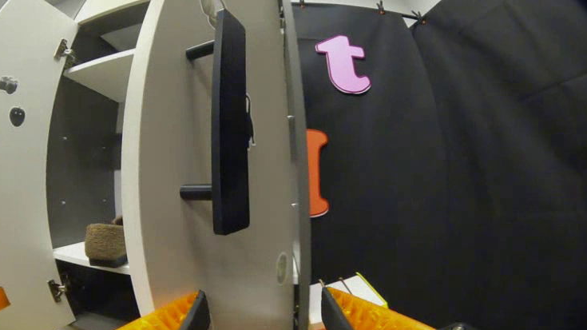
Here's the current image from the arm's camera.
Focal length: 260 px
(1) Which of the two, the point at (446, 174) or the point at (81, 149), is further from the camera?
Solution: the point at (446, 174)
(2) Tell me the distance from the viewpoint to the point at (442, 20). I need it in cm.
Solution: 84.7 centimeters
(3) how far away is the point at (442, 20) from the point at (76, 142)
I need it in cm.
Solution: 149.2 centimeters
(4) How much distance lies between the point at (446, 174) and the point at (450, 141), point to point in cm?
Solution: 14.2 centimeters
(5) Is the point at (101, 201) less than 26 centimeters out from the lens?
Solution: no
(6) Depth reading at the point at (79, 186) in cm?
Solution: 46.6 centimeters
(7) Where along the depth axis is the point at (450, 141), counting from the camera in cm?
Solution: 83.4 centimeters
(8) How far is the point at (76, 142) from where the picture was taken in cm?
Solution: 46.0 centimeters
